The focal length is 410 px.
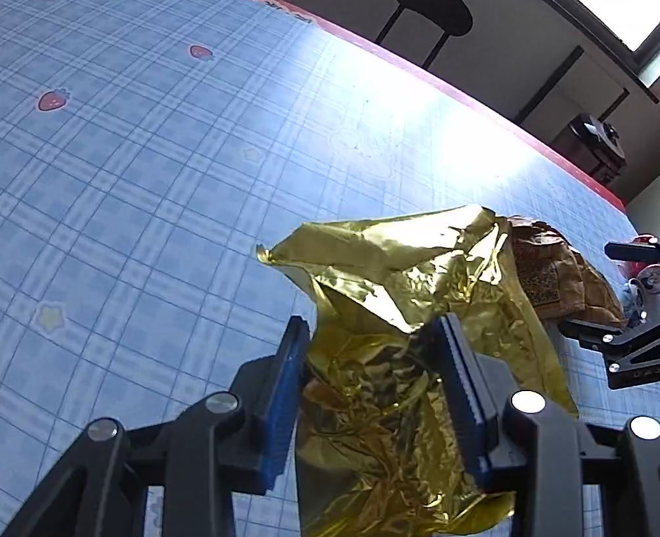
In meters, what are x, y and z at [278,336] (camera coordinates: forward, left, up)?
(0.235, 0.031, -0.040)

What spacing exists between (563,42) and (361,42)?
112.6 centimetres

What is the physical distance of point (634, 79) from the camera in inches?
46.61

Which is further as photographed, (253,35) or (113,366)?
(253,35)

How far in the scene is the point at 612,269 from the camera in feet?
1.545

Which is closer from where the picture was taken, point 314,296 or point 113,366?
point 314,296

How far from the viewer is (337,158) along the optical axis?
344mm

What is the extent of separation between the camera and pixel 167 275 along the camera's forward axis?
0.733 ft

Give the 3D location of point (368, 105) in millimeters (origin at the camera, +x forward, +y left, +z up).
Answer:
(415, -40, 177)

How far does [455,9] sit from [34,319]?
46.11 inches

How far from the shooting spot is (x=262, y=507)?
0.177 metres

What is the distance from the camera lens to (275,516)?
0.577 ft

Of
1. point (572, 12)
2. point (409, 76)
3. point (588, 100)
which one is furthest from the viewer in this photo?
point (588, 100)

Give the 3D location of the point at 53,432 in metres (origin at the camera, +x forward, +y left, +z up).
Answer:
(0.151, 0.136, -0.082)

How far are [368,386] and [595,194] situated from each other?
26.96 inches

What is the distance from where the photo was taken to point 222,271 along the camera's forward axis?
0.790 ft

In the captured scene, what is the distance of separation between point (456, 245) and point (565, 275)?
0.641ft

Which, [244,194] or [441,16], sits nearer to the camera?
[244,194]

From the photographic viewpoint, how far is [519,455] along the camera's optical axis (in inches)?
2.57

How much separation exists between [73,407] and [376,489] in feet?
0.498

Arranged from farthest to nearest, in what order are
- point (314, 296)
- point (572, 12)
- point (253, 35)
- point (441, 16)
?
1. point (572, 12)
2. point (441, 16)
3. point (253, 35)
4. point (314, 296)

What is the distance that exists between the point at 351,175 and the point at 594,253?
37.2 centimetres

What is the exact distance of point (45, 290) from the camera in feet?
0.604
